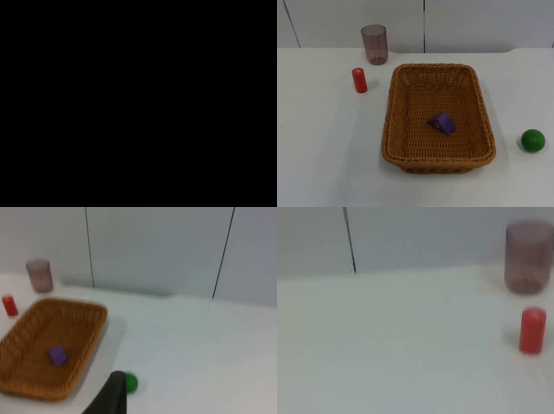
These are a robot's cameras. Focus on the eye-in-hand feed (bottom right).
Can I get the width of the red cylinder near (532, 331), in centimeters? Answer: 2.9cm
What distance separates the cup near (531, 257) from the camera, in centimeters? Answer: 73.9cm
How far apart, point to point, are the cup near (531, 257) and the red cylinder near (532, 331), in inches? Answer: 5.5in
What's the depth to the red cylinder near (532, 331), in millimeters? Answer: 650mm
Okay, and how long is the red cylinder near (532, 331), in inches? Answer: 2.6in
